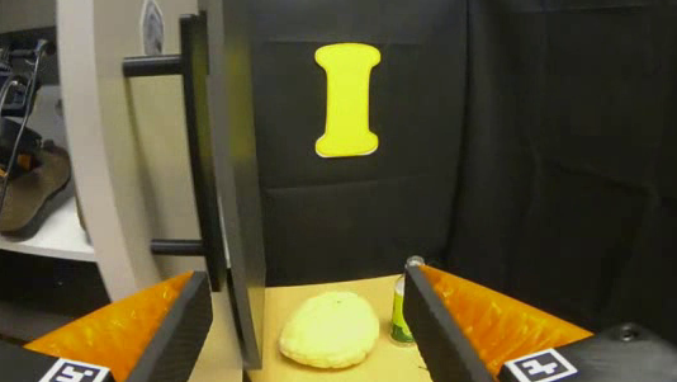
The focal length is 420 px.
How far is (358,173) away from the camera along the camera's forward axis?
1.12 metres

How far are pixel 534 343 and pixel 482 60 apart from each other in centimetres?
107.2

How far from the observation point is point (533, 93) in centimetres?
88.0

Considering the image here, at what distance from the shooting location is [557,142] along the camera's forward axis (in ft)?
2.76

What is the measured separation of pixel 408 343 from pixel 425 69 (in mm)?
779

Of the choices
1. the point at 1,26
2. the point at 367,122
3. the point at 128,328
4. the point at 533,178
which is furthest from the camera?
the point at 367,122

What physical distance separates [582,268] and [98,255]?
0.95m

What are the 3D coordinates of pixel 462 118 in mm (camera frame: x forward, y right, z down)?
(1128, 362, -223)

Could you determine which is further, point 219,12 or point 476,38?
point 476,38

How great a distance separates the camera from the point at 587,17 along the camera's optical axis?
2.189 feet

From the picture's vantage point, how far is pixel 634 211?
66.6cm

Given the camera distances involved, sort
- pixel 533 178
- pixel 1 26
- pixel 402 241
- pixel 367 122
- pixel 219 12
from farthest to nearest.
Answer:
pixel 402 241 > pixel 367 122 > pixel 533 178 > pixel 1 26 > pixel 219 12

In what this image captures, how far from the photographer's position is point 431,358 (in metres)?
0.12

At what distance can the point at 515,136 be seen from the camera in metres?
0.96

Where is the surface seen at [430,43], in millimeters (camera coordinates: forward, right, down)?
(1021, 260, -442)

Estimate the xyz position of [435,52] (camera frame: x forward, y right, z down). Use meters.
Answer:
(1.035, 0.275, -0.417)

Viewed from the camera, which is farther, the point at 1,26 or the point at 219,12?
the point at 1,26

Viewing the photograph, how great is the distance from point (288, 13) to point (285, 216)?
0.61 metres

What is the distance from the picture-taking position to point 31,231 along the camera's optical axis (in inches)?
18.03

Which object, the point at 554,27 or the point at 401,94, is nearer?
the point at 554,27

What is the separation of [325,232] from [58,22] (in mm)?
1073

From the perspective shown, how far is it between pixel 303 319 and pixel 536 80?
0.77m

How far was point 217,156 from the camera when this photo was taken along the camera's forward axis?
375mm
